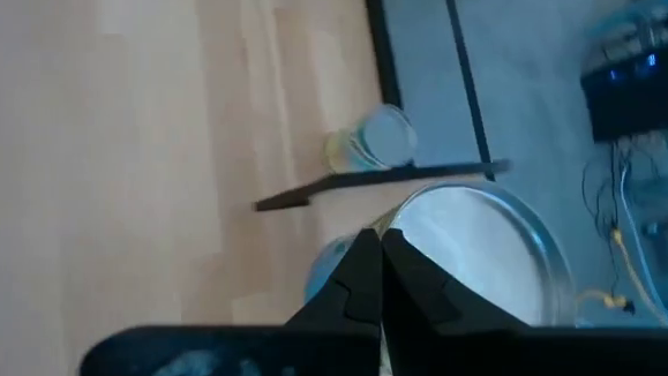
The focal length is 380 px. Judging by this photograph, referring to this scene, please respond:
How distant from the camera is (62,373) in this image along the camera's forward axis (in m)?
0.320

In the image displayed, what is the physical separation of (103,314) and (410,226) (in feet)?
1.099

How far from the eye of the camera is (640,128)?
85.86 inches

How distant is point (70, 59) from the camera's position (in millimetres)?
357

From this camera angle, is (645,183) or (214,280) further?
(645,183)

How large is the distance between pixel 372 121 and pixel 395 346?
337mm

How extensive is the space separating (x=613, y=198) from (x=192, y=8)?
2.750m

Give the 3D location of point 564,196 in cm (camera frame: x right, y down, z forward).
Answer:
(130.9, 4.9, 211.4)

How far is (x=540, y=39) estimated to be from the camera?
2.239 meters

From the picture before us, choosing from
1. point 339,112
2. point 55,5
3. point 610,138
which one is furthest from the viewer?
point 610,138

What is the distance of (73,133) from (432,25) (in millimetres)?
1764

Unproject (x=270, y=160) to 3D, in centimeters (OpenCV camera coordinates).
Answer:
(-7.4, -3.2, 43.8)

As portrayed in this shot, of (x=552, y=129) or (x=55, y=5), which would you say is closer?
(x=55, y=5)

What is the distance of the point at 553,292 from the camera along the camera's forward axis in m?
0.129

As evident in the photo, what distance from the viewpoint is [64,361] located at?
0.321 metres

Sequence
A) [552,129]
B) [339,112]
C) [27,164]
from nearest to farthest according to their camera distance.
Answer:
[27,164] → [339,112] → [552,129]

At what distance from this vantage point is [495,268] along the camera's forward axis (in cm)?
12.8

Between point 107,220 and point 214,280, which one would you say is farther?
point 214,280

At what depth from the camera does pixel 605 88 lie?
231.6 centimetres

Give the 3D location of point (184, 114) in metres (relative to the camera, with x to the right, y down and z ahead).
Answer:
(-0.159, -0.078, 0.399)

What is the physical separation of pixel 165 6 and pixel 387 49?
0.944 feet

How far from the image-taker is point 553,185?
2.074 m

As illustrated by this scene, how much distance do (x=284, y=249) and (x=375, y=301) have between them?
1.228 ft
